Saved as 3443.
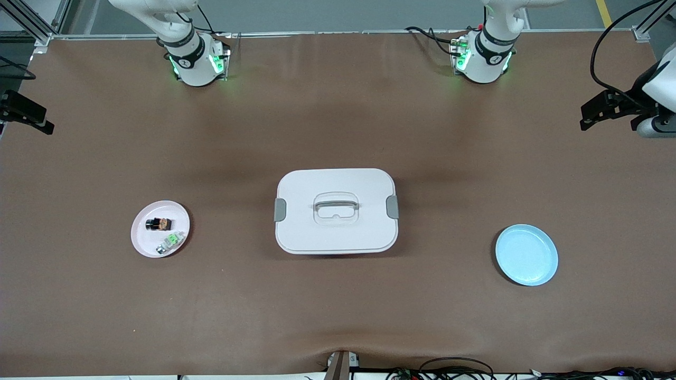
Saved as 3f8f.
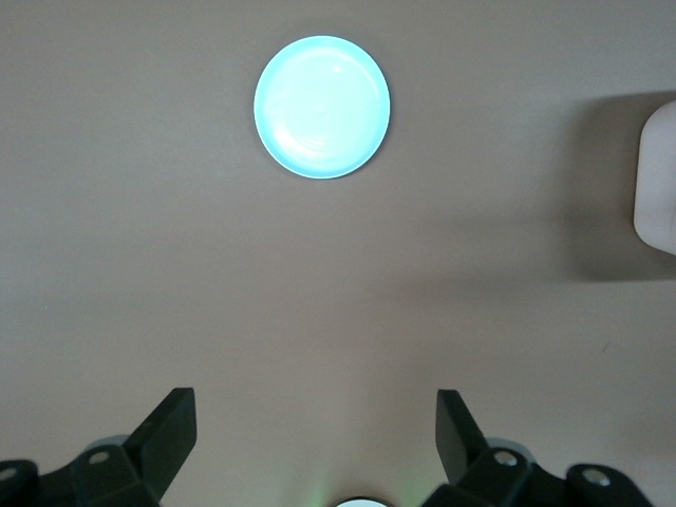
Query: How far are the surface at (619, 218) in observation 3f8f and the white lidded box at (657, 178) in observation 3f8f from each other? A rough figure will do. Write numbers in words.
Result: Eight centimetres
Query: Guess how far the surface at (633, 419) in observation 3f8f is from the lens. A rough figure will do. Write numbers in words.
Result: Sixty-three centimetres
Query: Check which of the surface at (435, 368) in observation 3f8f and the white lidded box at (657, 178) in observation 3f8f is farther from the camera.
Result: The surface at (435, 368) in observation 3f8f
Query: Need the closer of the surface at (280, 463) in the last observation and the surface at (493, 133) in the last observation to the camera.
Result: The surface at (493, 133) in the last observation
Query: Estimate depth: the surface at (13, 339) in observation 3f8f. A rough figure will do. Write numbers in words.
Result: Sixty-seven centimetres
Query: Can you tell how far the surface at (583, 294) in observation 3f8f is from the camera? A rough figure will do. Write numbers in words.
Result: Sixty centimetres
